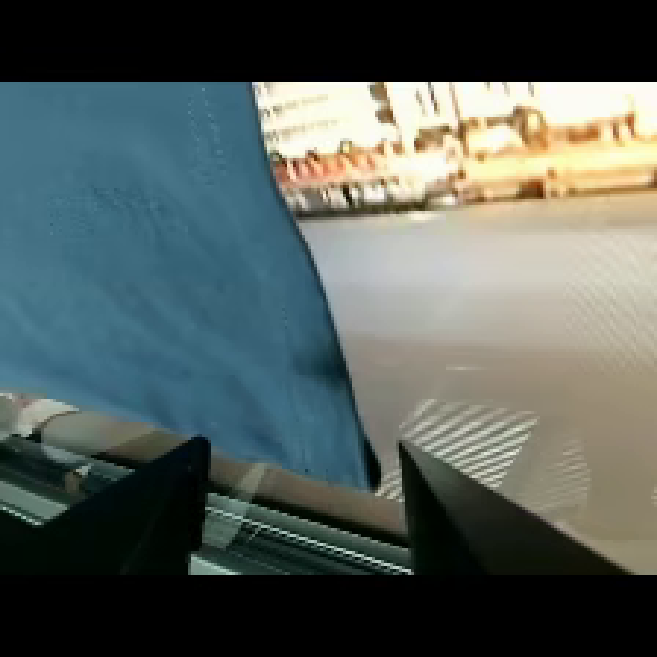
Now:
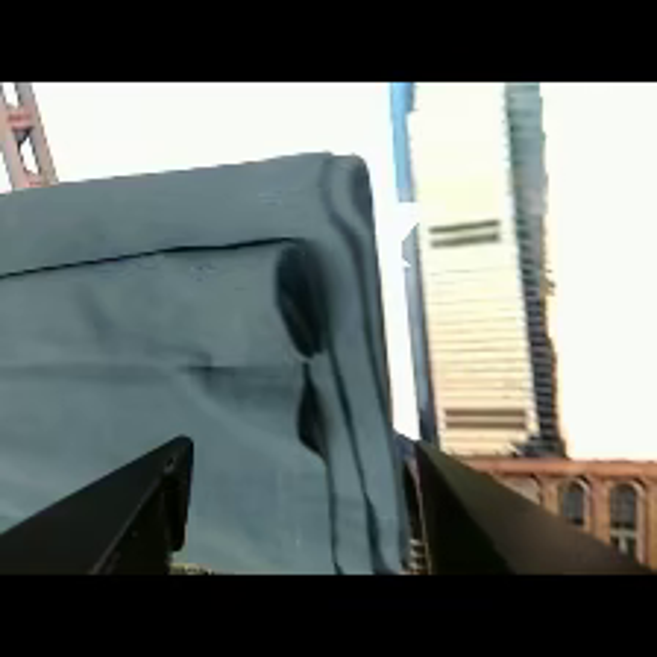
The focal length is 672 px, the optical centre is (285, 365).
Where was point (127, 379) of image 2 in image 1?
out of view
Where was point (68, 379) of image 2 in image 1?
out of view
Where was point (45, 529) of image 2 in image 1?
on the gripper
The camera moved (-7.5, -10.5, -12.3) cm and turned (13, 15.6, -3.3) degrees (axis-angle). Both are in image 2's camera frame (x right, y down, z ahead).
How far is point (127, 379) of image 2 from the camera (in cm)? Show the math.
Same point in image 1: out of view, so can't triangulate
Depth ≈ 27.8 cm
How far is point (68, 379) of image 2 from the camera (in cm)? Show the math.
Same point in image 1: out of view, so can't triangulate
Depth ≈ 29.0 cm
